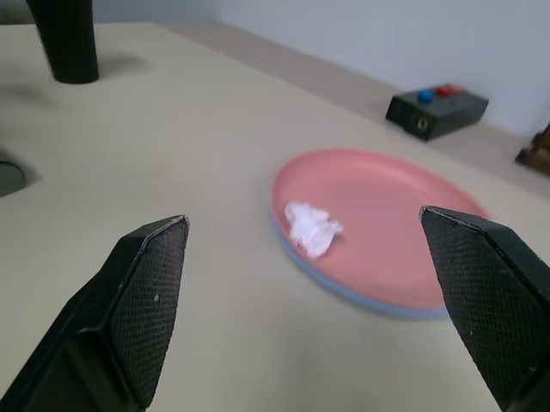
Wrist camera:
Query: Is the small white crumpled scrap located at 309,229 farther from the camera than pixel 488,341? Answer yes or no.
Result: yes
